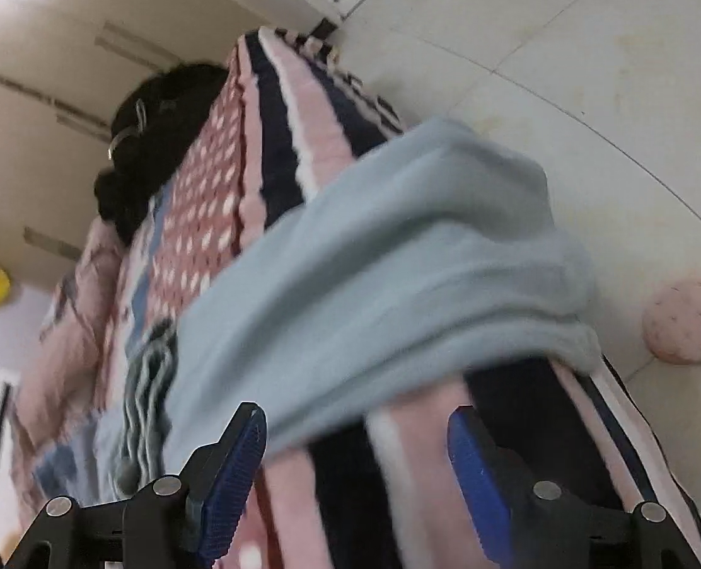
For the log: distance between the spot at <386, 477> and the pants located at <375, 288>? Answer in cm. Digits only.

7.4

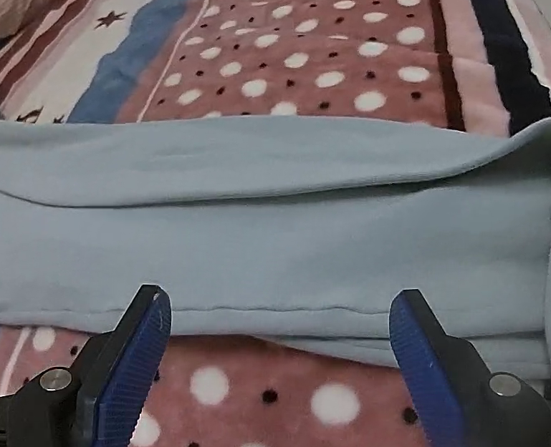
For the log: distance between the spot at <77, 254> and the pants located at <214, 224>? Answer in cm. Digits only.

9.5

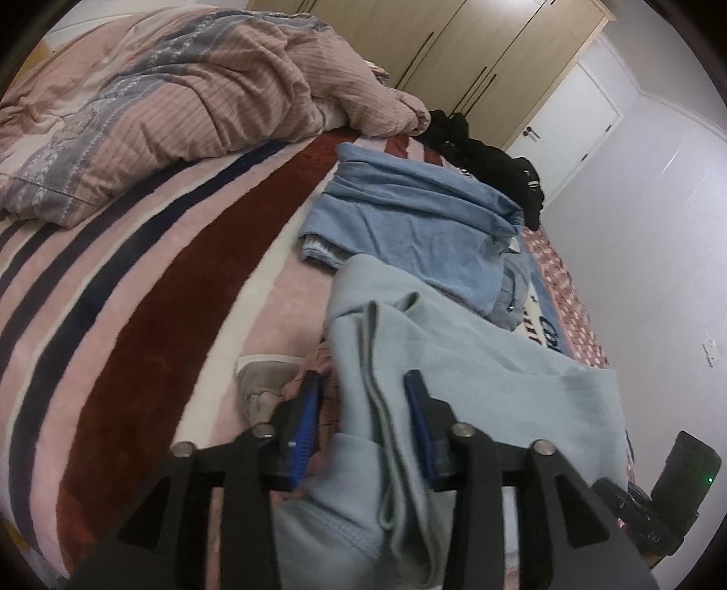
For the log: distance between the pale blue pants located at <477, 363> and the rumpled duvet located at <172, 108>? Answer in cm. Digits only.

41.5

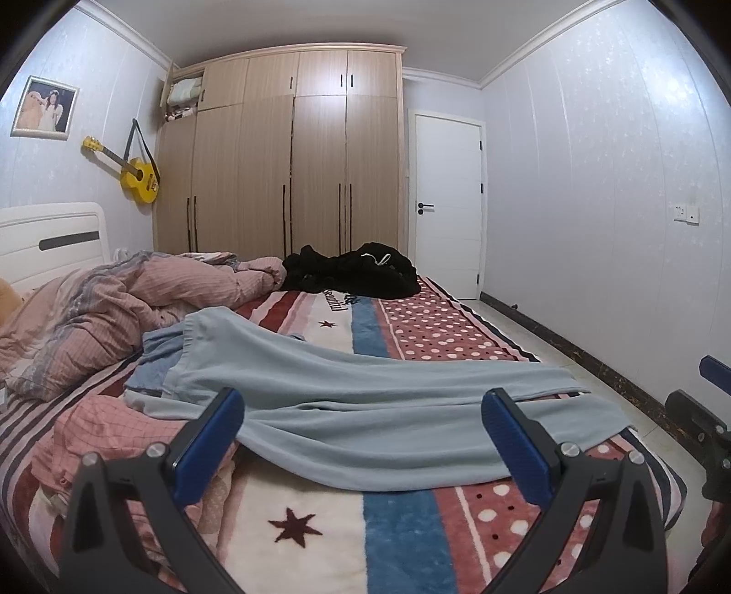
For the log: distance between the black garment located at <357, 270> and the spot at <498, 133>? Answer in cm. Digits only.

240.8

